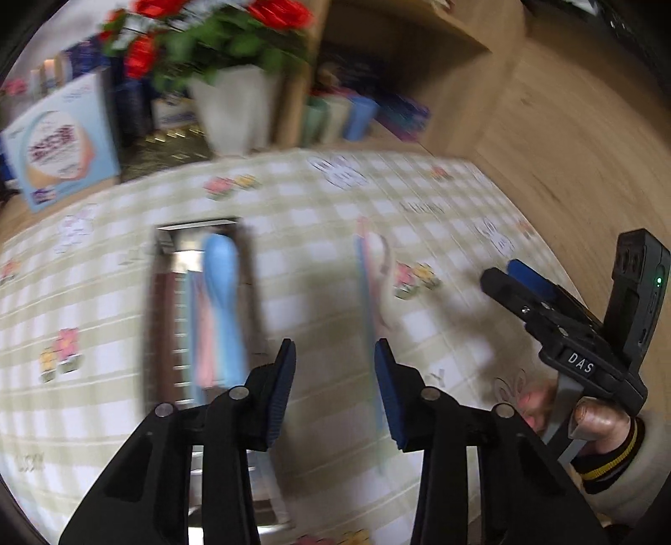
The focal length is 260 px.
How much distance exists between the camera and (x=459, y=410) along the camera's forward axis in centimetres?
6.6

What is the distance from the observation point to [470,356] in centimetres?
26.4

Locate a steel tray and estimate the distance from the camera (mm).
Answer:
(161,319), 205 mm

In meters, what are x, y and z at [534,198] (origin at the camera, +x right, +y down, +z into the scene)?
(0.518, -0.207, 0.495)

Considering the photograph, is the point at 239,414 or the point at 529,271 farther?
the point at 529,271

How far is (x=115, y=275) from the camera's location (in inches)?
8.77

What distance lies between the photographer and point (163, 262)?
23.1 centimetres

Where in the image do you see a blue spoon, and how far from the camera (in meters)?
(223,286), 0.224 meters

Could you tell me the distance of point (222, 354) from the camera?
193mm

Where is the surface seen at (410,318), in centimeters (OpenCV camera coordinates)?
(8.6, 4.5, 27.7)

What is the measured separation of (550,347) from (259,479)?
222 millimetres

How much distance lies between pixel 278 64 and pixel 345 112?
0.809 ft

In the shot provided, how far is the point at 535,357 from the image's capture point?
282 mm

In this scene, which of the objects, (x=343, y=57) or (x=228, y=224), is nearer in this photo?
(x=228, y=224)

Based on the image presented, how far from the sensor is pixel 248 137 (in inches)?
15.58

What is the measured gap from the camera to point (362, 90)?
624mm

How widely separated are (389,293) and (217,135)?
393 mm

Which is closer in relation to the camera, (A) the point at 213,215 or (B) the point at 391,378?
(B) the point at 391,378

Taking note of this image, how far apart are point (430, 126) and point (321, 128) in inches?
13.07
